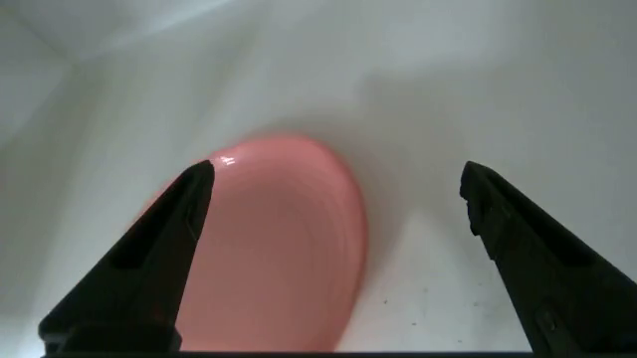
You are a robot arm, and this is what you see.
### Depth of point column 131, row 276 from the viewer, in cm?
Point column 131, row 276 sits about 7.0 cm away.

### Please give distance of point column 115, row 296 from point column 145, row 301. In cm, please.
The distance is about 0.7 cm.

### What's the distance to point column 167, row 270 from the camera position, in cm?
8.1 cm from the camera.

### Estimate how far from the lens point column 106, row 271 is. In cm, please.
About 7.0 cm.

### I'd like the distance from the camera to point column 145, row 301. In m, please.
Roughly 0.070 m.

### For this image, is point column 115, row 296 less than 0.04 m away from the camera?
No

